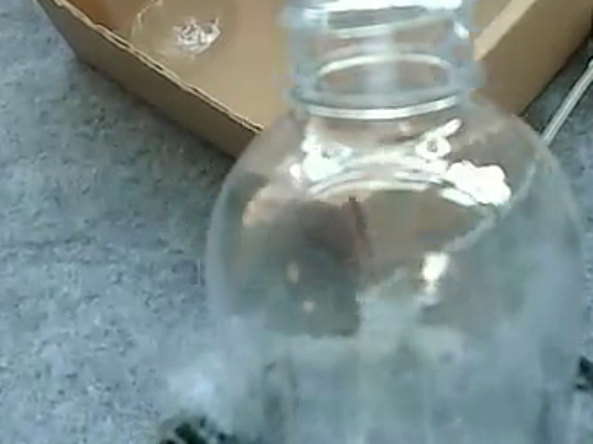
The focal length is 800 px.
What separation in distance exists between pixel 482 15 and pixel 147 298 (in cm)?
13.3

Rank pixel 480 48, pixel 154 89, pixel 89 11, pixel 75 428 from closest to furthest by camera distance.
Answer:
pixel 480 48 → pixel 75 428 → pixel 154 89 → pixel 89 11

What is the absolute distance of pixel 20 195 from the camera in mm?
265

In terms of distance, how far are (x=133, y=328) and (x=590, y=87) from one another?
0.146 meters

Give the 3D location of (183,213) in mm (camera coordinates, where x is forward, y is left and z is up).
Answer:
(243, 34, 3)

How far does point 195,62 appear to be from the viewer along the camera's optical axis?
272 mm

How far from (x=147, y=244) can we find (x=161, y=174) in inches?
1.02

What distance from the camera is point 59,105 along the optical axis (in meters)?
0.283

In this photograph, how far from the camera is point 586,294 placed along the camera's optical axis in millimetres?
195

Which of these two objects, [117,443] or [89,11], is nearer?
[117,443]

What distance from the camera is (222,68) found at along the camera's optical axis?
0.268 m

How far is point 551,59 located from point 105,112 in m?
0.145

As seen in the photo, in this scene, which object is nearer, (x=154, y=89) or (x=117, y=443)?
(x=117, y=443)

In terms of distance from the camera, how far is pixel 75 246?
0.811ft

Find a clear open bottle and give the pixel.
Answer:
(390,260)

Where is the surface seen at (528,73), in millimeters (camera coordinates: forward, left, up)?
(213, -62, 40)

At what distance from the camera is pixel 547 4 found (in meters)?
0.199

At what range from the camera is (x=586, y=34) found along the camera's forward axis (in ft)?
0.748
